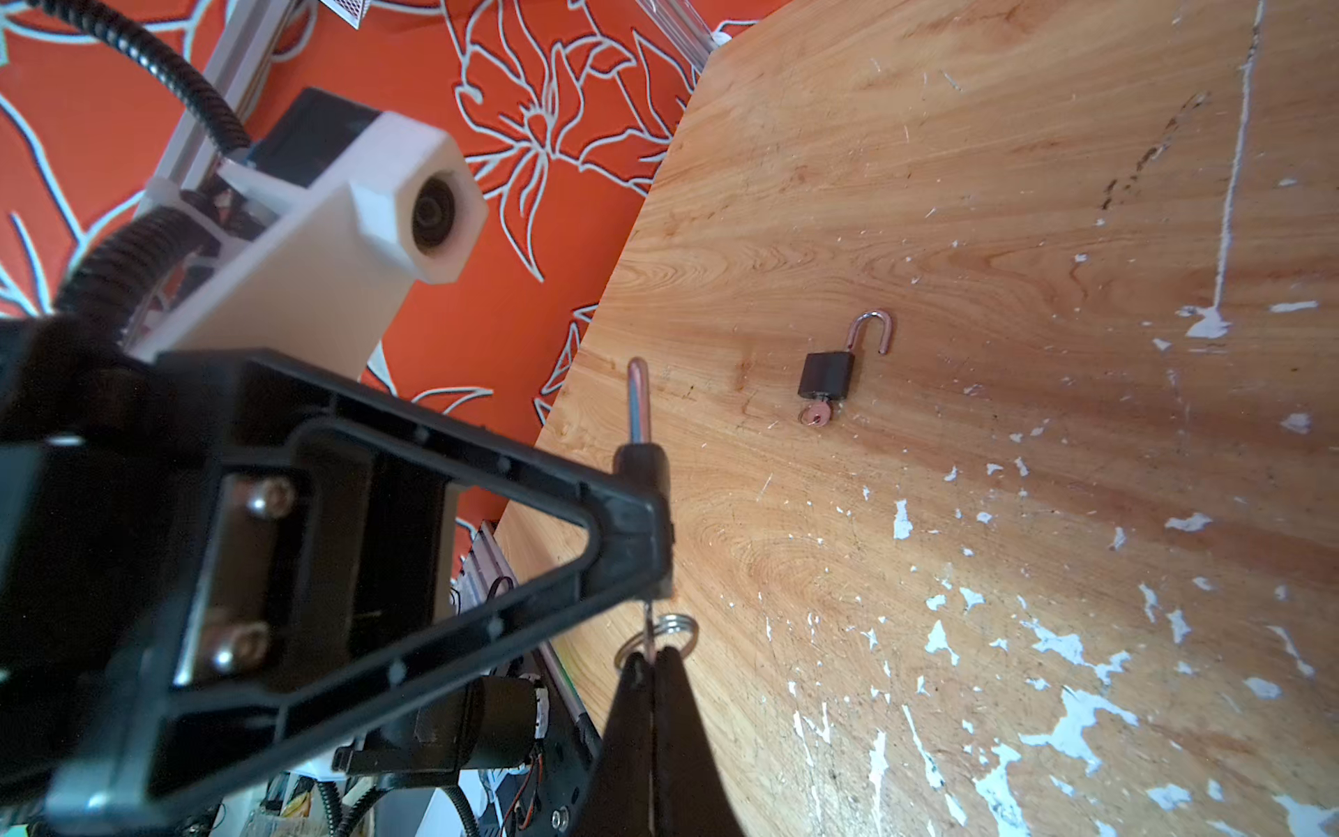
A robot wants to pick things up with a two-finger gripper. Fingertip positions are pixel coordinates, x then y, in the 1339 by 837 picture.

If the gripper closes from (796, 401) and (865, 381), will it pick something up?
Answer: Yes

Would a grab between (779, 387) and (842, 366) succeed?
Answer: No

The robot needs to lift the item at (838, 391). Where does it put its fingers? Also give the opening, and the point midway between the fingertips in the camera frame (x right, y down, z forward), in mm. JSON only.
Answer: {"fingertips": [[793, 392], [865, 392]], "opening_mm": 54, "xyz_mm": [115, -8, 313]}

